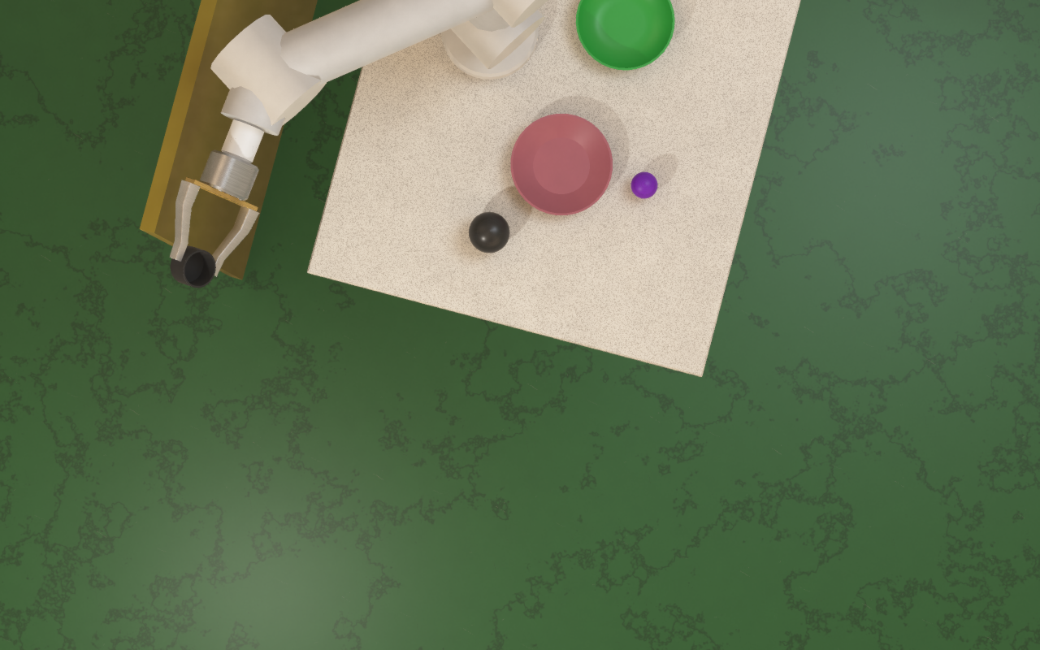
The plate near (561,164) is how far from the camera? (in meters) Answer in JSON. -> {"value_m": 3.9}
The bowl near (625,31) is how far from the camera? (in meters) Answer in JSON. -> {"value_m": 3.9}
The cap near (194,267) is how far from the camera? (in meters) Answer in JSON. -> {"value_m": 3.6}
